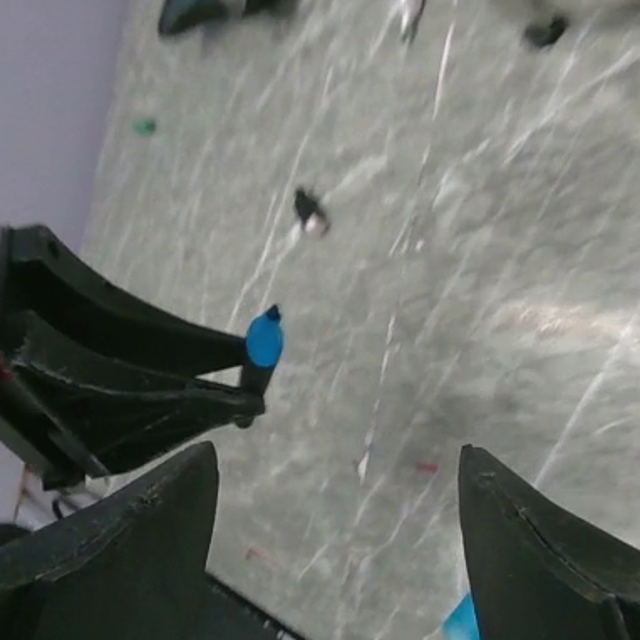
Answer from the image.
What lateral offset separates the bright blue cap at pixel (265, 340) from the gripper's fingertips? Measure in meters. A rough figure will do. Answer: Should be 0.04 meters to the left.
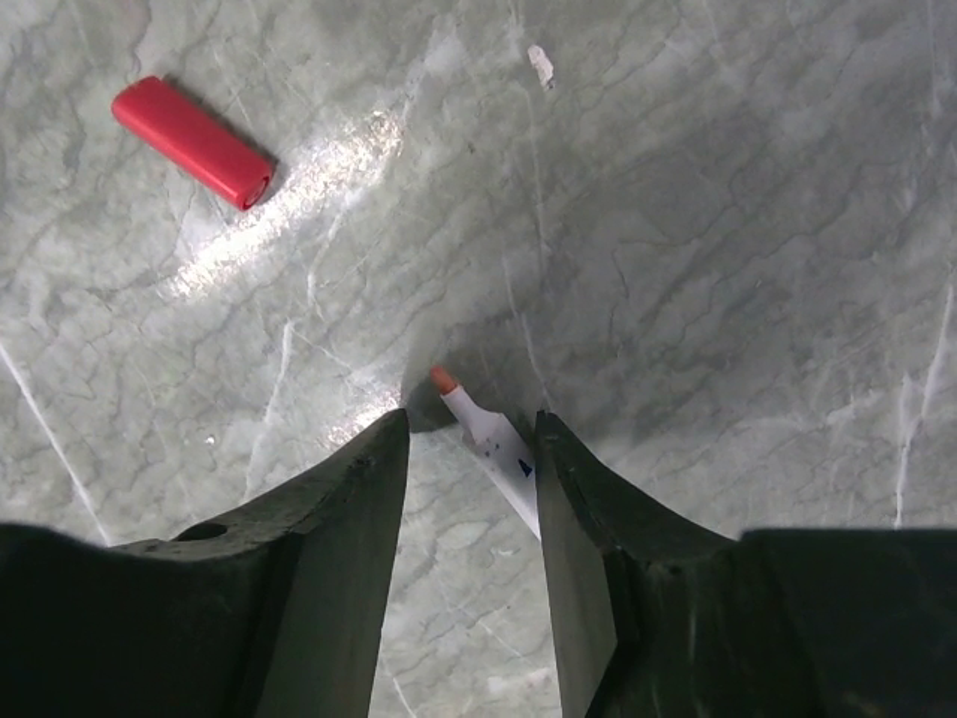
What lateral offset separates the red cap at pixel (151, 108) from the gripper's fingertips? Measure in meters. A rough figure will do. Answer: Should be 0.06 meters to the left.
